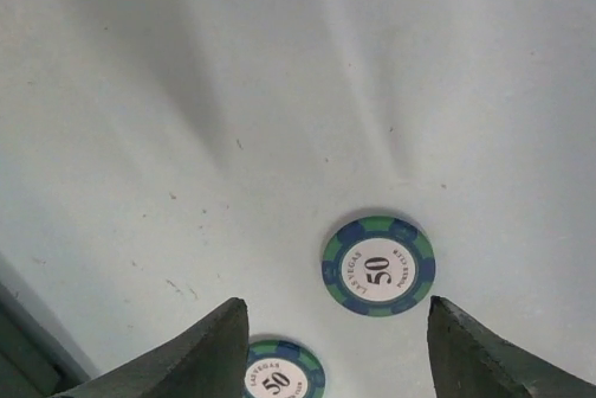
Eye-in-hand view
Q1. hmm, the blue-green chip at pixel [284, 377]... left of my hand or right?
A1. The answer is left.

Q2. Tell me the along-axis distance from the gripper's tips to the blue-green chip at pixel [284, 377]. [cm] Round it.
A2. Close to 1 cm.

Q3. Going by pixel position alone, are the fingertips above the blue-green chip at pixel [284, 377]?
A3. Yes.

